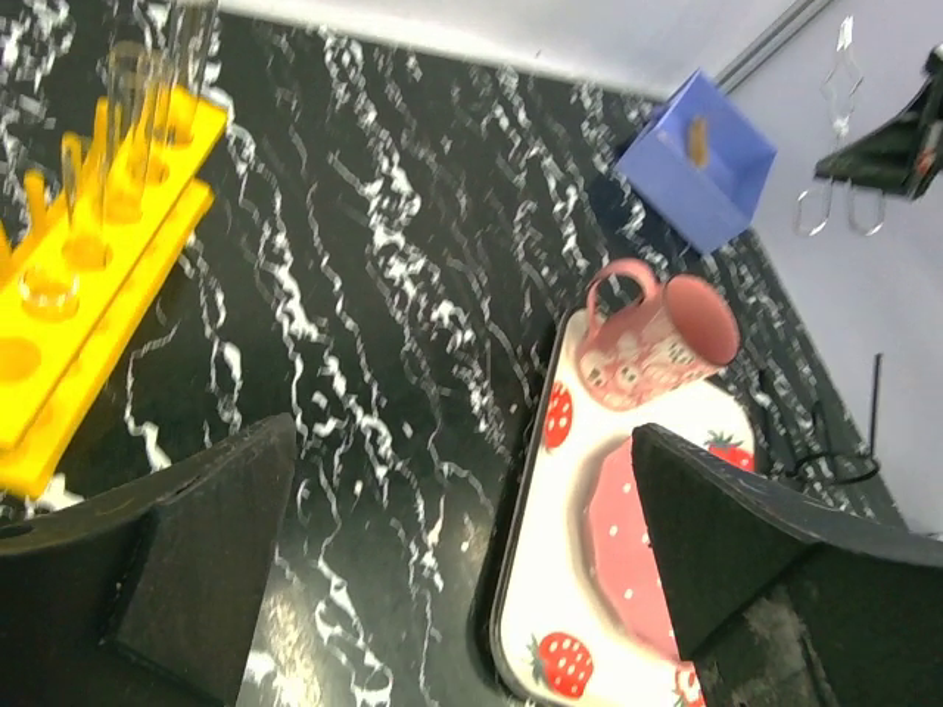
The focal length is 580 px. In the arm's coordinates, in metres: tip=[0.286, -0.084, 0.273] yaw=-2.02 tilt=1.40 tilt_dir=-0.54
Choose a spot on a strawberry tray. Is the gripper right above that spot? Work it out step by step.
Strawberry tray: pixel (581, 634)
Where the gripper would land: (265, 569)
Gap right in the image ≈ 0.238 m
Gap up in the image ≈ -0.028 m
Image right, in the arm's axes = (cos(yaw), sin(yaw)) = (cos(-2.02), sin(-2.02)) = (-0.434, -0.901)
Image up, in the arm's axes = (-sin(yaw), cos(yaw)) = (0.901, -0.434)
Move = gap right * image right + gap up * image up = 0.238 * (-0.434, -0.901) + (-0.028) * (0.901, -0.434) = (-0.129, -0.202) m
New position = tip + move = (0.286, -0.084) + (-0.129, -0.202) = (0.157, -0.286) m
Distance to move = sqrt((-0.129)^2 + (-0.202)^2) = 0.240 m
Lined up (within 0.02 m)? 0.240 >= 0.02, so no
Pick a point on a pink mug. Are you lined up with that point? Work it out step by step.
Pink mug: pixel (675, 338)
Where the gripper would land: (265, 569)
Gap right in the image ≈ 0.253 m
Gap up in the image ≈ 0.175 m
Image right, in the arm's axes = (cos(yaw), sin(yaw)) = (cos(-2.02), sin(-2.02)) = (-0.434, -0.901)
Image up, in the arm's axes = (-sin(yaw), cos(yaw)) = (0.901, -0.434)
Move = gap right * image right + gap up * image up = 0.253 * (-0.434, -0.901) + 0.175 * (0.901, -0.434) = (0.048, -0.304) m
New position = tip + move = (0.286, -0.084) + (0.048, -0.304) = (0.334, -0.388) m
Distance to move = sqrt(0.048^2 + (-0.304)^2) = 0.308 m
Lined up (within 0.02 m)? 0.308 >= 0.02, so no
